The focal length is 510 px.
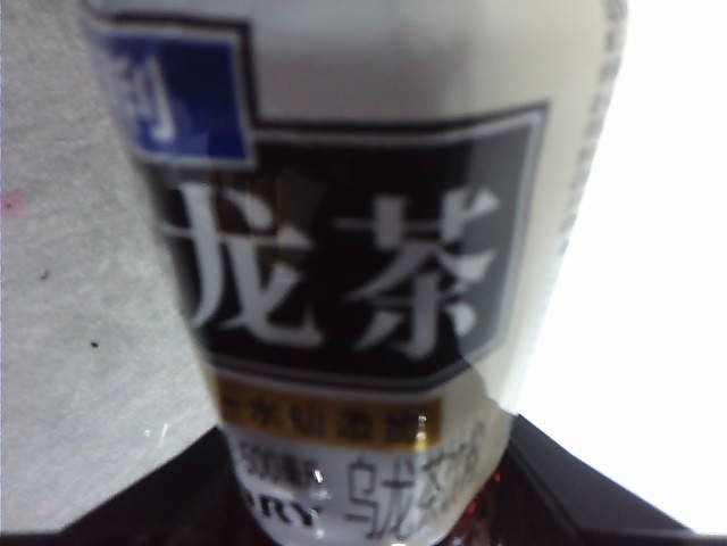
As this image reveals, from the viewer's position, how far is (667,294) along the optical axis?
0.498m

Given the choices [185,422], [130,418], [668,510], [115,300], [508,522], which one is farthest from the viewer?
[668,510]

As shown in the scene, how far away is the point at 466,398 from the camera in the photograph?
7.1cm

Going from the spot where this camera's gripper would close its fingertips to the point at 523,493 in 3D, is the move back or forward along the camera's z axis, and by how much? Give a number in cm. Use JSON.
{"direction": "back", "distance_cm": 4.1}

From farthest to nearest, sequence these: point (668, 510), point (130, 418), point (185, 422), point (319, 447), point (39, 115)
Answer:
point (668, 510)
point (185, 422)
point (130, 418)
point (39, 115)
point (319, 447)

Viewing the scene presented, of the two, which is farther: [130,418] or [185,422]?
[185,422]

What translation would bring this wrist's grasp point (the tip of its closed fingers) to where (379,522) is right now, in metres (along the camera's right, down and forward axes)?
(0.000, 0.005, -0.052)

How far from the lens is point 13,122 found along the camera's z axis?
0.626 ft

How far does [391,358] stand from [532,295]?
0.171 metres

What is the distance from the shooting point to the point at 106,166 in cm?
23.0

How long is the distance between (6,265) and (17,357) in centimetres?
5.1

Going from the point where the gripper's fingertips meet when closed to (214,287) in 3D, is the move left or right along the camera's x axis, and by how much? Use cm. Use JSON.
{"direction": "left", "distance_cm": 1.9}

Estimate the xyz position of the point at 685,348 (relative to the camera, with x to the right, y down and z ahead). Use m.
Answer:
(0.315, 0.078, 0.519)

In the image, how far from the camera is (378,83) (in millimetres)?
47

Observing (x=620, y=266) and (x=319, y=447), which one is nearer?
(x=319, y=447)

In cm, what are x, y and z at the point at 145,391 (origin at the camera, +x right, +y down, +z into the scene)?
(-14.2, 7.5, 32.2)

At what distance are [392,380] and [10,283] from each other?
22.2 centimetres

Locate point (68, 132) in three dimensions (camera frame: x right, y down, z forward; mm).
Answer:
(-124, -56, 209)

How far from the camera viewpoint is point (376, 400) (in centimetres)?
6.2

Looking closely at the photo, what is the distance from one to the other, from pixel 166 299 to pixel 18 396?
0.277 feet

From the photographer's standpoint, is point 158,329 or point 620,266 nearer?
point 158,329

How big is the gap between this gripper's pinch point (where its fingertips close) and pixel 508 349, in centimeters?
12.4

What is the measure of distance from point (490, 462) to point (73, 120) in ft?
0.686

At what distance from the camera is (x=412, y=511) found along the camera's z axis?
7.2 cm

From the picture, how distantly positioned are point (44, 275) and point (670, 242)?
0.487 metres

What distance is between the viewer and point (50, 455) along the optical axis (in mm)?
283

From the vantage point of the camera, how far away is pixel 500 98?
0.055m
